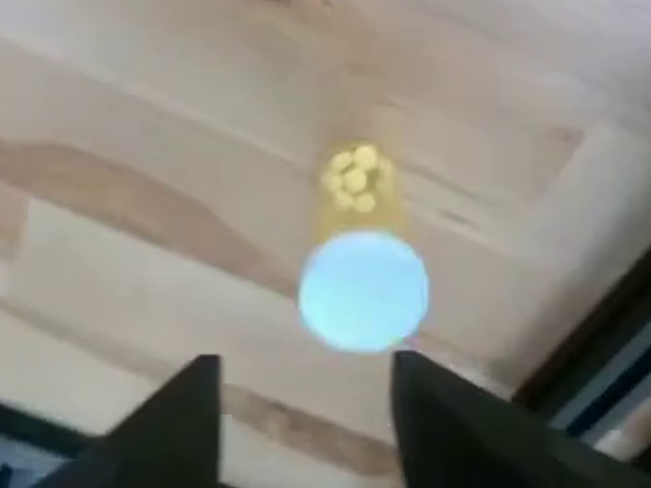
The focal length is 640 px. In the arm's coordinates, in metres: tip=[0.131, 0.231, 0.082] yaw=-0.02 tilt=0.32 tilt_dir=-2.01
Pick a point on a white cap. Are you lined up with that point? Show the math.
White cap: at (365, 274)
Where the gripper would land: (331, 272)
Error right in the picture ≈ 0.007 m
Error up in the picture ≈ 0.000 m
Picture right, in the arm's axes = (cos(yaw), sin(yaw)) = (cos(-0.02), sin(-0.02)) = (1.000, -0.020)
Picture up, in the arm's axes = (-sin(yaw), cos(yaw)) = (0.020, 1.000)
Move = error right × picture right + error up × picture up = 0.007 × (1.000, -0.020) + 0.000 × (0.020, 1.000) = (0.007, 0.000) m
Goal = tip + move = (0.131, 0.231) + (0.007, 0.000) = (0.138, 0.231) m
Distance to move = √(0.007² + 0.000²) = 0.007 m
Lined up (within 0.02 m)? 0.007 < 0.02, so yes
